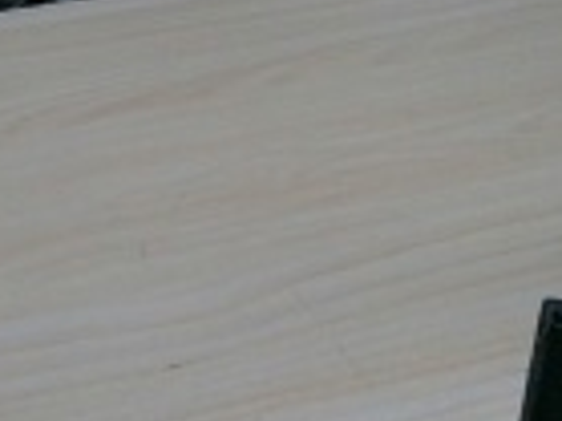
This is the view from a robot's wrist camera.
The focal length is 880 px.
foreground pick, pixel (42, 386) vs pixel (289, 151):
pixel (42, 386)
camera depth of pixel (418, 208):
32cm
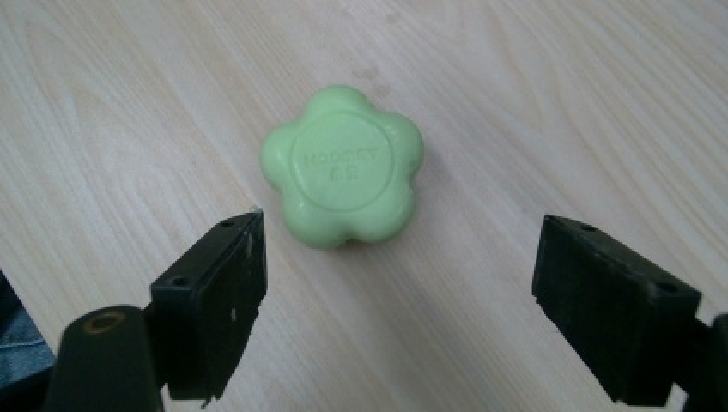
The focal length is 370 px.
foreground pick, pixel (546, 100) vs pixel (584, 266):
pixel (584, 266)
camera depth of pixel (673, 376):
7cm
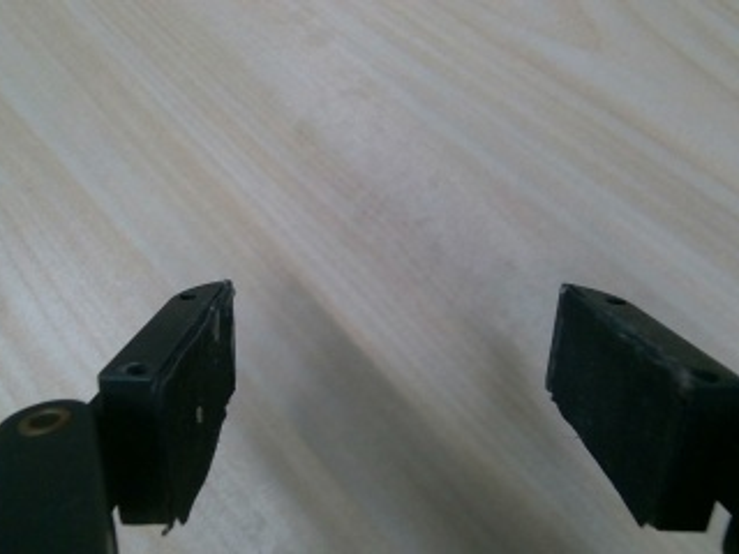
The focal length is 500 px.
foreground pick, pixel (299, 146) vs pixel (206, 518):
pixel (206, 518)
camera depth of pixel (433, 273):
13cm
